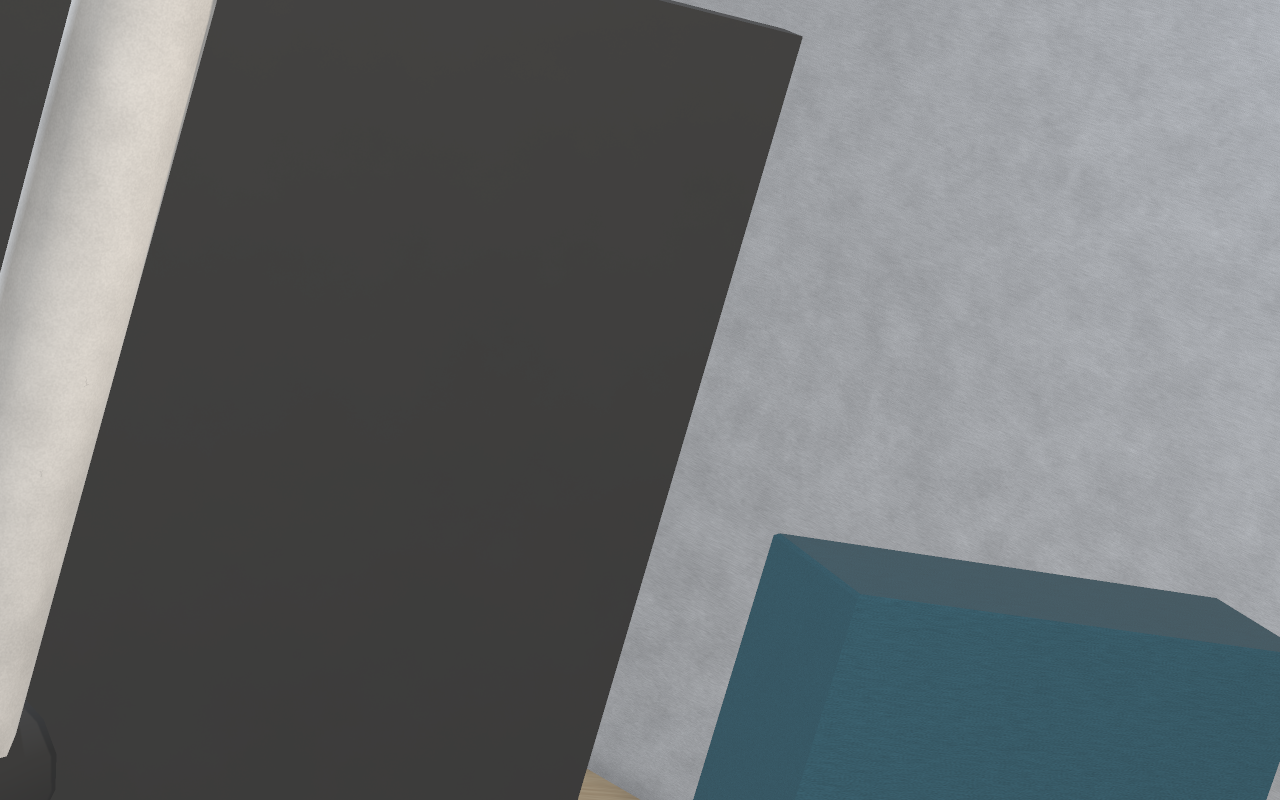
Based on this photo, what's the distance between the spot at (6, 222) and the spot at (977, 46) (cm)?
235.5 cm
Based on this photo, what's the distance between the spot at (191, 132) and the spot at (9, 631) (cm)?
40.2 cm
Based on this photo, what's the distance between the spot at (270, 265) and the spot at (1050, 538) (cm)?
220.8 cm
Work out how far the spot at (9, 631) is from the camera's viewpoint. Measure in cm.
83.5 cm
